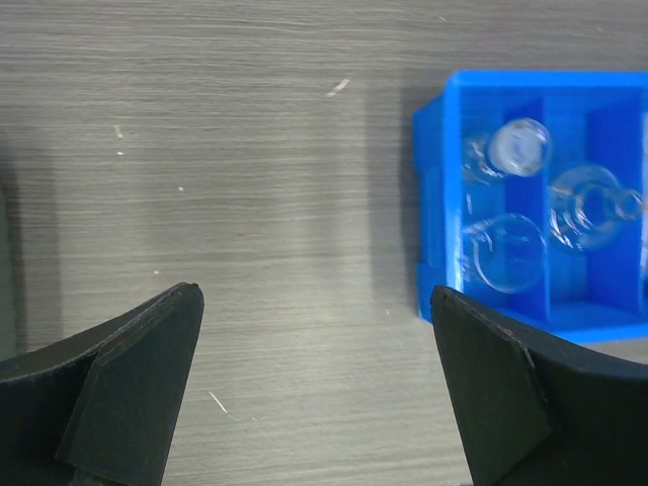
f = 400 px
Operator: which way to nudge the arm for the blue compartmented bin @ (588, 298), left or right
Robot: right
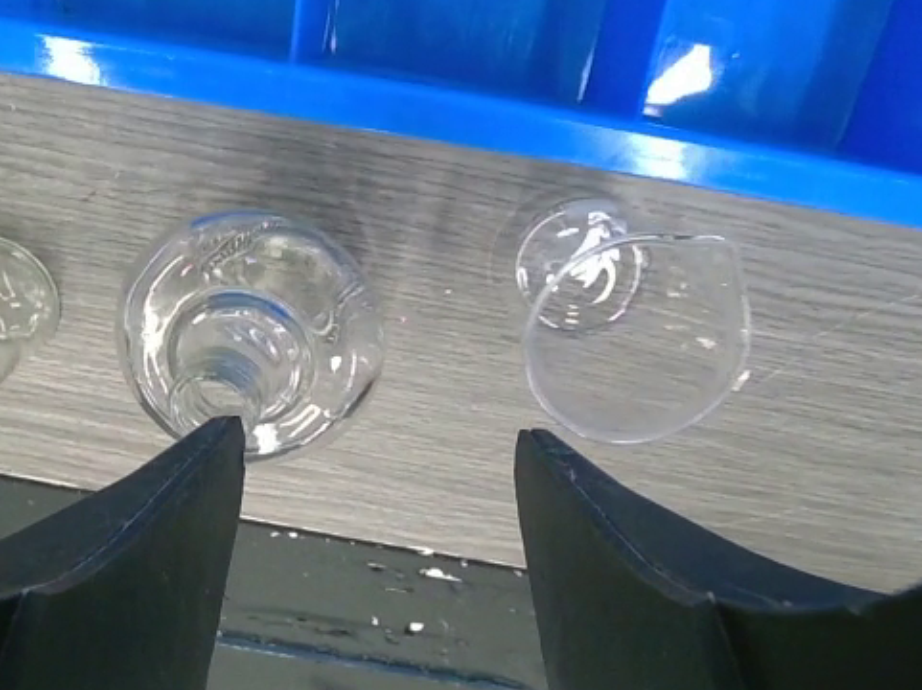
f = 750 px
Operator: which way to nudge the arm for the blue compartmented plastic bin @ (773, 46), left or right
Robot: right
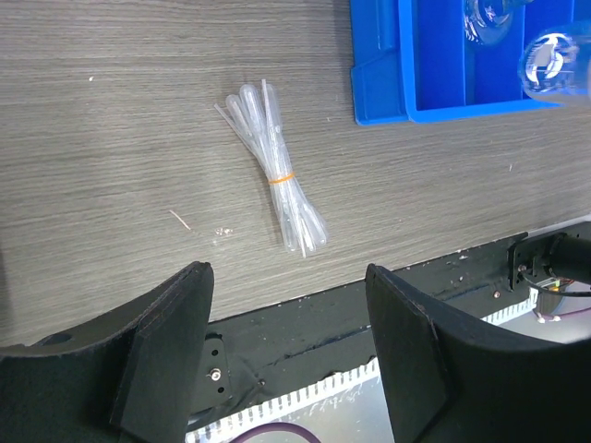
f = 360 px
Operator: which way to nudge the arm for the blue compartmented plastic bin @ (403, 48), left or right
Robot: right
